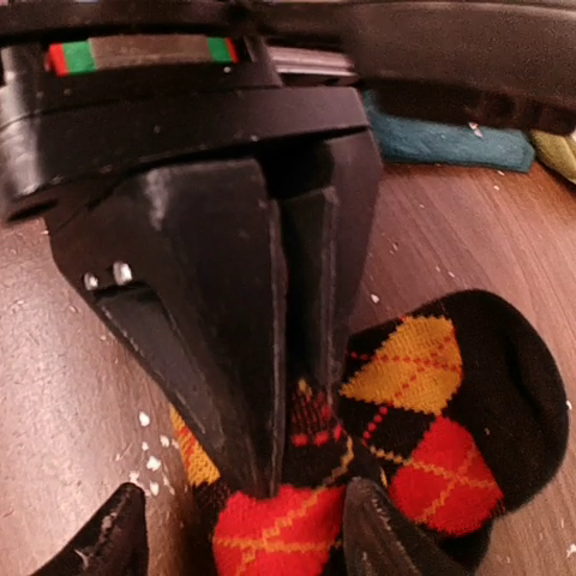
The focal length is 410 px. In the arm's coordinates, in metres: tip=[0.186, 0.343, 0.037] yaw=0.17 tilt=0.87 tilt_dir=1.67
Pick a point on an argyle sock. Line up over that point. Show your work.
Argyle sock: pixel (451, 395)
Where the gripper would land: (247, 504)
Gap right in the picture ≈ 0.070 m
Gap up in the picture ≈ 0.028 m
Picture right, in the arm's axes = (cos(yaw), sin(yaw)) = (cos(0.17), sin(0.17)) = (0.986, 0.169)
Picture up, in the arm's axes = (-sin(yaw), cos(yaw)) = (-0.169, 0.986)
Move = gap right * picture right + gap up * picture up = 0.070 * (0.986, 0.169) + 0.028 * (-0.169, 0.986) = (0.064, 0.039) m
Goal = tip + move = (0.186, 0.343) + (0.064, 0.039) = (0.250, 0.382) m
Length of the move = sqrt(0.064^2 + 0.039^2) = 0.075 m
Lined up already (within 0.02 m)? 0.075 >= 0.02, so no
